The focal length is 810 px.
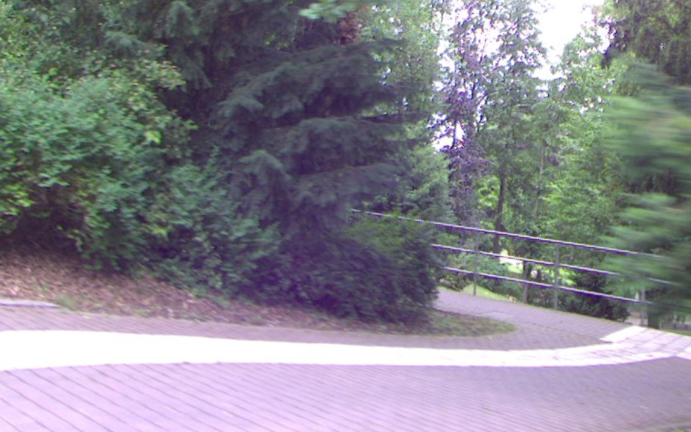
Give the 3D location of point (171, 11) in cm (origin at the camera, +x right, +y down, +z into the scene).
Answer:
(-200, -228, 933)

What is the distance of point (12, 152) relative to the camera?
24.7ft

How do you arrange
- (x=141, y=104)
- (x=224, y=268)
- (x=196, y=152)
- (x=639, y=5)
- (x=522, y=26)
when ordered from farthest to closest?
(x=522, y=26), (x=639, y=5), (x=196, y=152), (x=224, y=268), (x=141, y=104)

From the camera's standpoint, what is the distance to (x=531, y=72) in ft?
156

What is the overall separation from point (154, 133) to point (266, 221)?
6.11 ft

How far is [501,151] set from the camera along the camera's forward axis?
178 ft

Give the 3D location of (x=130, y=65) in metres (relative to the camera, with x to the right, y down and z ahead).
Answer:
(-2.48, -1.69, 9.42)

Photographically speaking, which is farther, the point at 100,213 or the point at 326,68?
the point at 326,68

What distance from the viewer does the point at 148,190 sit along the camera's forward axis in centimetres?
896

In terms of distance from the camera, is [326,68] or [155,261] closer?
[155,261]

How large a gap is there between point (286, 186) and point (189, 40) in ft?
7.13

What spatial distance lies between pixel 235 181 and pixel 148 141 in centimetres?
181

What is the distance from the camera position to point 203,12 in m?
10.3

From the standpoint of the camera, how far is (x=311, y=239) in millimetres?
11284

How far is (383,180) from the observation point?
11.0 metres

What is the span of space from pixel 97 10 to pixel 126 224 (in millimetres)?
2886

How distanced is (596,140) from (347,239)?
22.2 m

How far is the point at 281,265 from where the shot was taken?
1010 centimetres

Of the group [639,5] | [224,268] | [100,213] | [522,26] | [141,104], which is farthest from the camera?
[522,26]

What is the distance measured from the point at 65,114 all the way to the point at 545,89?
43.3 metres

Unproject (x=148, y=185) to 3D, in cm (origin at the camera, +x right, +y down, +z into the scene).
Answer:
(-214, -34, 899)

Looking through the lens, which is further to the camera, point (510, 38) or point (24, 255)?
point (510, 38)

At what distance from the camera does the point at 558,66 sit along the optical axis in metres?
43.0
